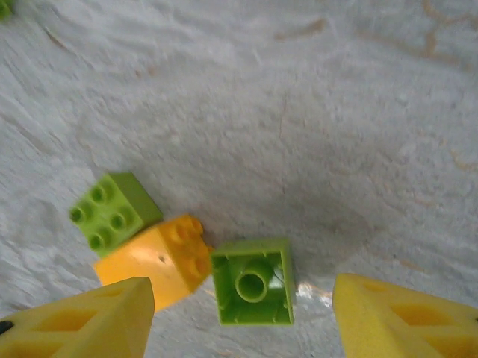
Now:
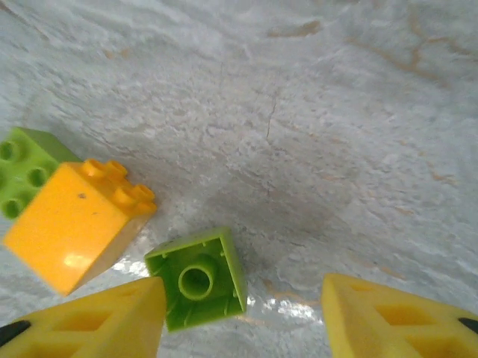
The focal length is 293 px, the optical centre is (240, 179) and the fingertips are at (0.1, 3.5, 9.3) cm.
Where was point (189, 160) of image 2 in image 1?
[210, 162]
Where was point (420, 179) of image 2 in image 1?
[442, 169]
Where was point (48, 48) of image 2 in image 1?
[93, 74]
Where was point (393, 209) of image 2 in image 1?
[413, 201]
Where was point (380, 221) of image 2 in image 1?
[398, 214]
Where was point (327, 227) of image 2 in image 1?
[343, 220]
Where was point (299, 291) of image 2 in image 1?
[317, 282]
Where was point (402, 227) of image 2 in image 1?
[423, 220]
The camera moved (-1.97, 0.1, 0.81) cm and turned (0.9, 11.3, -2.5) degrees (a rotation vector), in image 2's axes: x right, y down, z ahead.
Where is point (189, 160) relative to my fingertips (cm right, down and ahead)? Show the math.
Match in image 1: (210, 162)
Lens distortion: small
Without the rotation = (210, 162) rotated by (-0.9, -11.3, 2.5) degrees = (150, 163)
Shift in x = 150 - 189 = -39 px
Pixels from centre = 150 - 240 = -90 px
Depth = (focal length · move right - pixels from centre · move ahead) / shift = (293 · (-1.97) - (-90) · 0.81) / (-39) = (-577.21 - (-72.9)) / (-39) = -504.31 / (-39) = 12.9 cm
Right of the camera = (x - centre x) · depth / focal length = (189 - 240) · 12.9 / 293 = -2.2 cm
Down from the camera = (y - centre y) · depth / focal length = (160 - 179) · 12.9 / 293 = -0.8 cm
From the fingertips = (right, down, depth) - fingertips = (-2.2, -0.8, 12.9) - (0.1, 3.5, 9.3) = (-2.3, -4.3, 3.6) cm
If I closed now, would that point be between the fingertips? no
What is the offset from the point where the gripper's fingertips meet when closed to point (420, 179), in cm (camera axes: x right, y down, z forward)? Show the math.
Match in image 1: (442, 169)
Lens distortion: small
Without the rotation = (442, 169) rotated by (-0.9, -11.3, 2.5) degrees = (366, 181)
Shift in x = 366 - 420 = -54 px
Pixels from centre = 366 - 240 = 126 px
Depth = (focal length · move right - pixels from centre · move ahead) / shift = (293 · (-1.97) - 126 · 0.81) / (-54) = (-577.21 - 102.06) / (-54) = -679.27 / (-54) = 12.6 cm
Right of the camera ≈ 7.9 cm
Down from the camera ≈ 0.0 cm
From the fingertips = (right, down, depth) - fingertips = (7.9, 0.0, 12.6) - (0.1, 3.5, 9.3) = (7.8, -3.5, 3.3) cm
If I closed now, would that point be between the fingertips? no
